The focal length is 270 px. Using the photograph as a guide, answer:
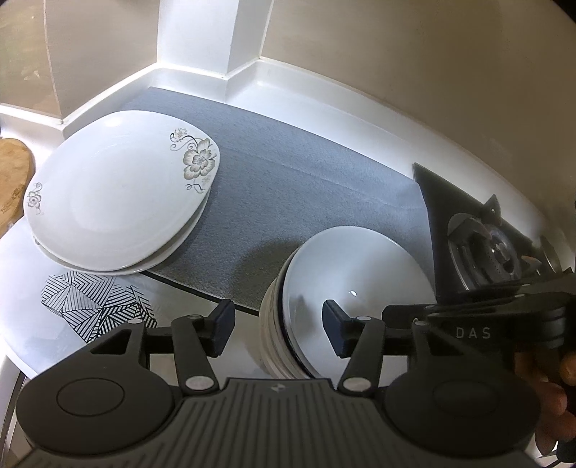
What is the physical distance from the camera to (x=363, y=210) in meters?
0.340

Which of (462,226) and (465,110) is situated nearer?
(462,226)

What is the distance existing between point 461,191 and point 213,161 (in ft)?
1.591

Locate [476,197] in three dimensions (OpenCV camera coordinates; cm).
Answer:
(43.7, -9.5, 46.5)

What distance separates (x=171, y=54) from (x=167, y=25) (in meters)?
0.062

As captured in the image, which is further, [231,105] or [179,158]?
[231,105]

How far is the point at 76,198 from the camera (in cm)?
23.5

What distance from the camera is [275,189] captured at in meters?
0.326

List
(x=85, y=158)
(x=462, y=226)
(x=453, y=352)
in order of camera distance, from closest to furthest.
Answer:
(x=453, y=352) < (x=85, y=158) < (x=462, y=226)

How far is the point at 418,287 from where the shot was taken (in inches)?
7.06

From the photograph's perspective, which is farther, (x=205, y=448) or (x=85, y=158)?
(x=85, y=158)

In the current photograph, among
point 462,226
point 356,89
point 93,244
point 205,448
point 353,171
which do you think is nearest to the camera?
point 205,448

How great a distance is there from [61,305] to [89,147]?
19.8 cm

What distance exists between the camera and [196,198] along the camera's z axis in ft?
0.797

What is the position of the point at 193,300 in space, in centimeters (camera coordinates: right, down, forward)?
(-7.7, 5.4, 23.2)

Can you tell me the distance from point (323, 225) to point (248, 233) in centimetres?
8.9

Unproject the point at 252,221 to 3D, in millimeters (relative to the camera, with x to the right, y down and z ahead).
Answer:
(-28, -21, 293)

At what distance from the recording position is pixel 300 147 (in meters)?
0.382

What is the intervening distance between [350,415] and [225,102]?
0.482 m

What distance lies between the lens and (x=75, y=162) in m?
0.246

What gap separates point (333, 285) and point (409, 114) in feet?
1.541

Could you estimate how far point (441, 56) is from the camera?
0.343 m

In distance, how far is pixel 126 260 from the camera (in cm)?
19.0
